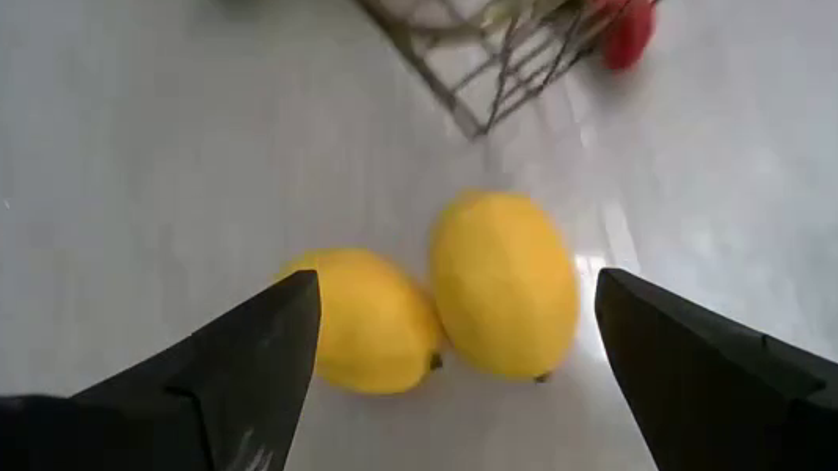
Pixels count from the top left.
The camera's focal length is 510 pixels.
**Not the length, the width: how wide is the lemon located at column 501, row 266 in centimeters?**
around 4.7 centimetres

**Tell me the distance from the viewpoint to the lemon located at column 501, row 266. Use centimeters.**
around 16.2 centimetres

